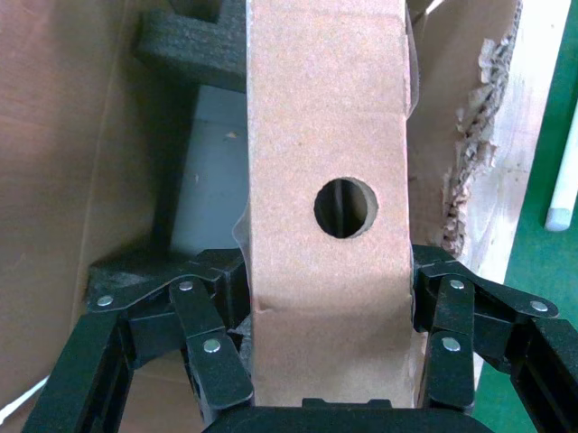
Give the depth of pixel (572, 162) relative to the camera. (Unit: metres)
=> 1.192 m
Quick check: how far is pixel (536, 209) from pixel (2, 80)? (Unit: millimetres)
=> 1392 mm
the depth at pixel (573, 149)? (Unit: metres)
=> 1.187 m
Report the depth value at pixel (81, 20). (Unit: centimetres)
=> 31.2 cm
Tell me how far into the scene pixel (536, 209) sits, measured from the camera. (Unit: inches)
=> 48.8 in
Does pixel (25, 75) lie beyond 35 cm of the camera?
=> No
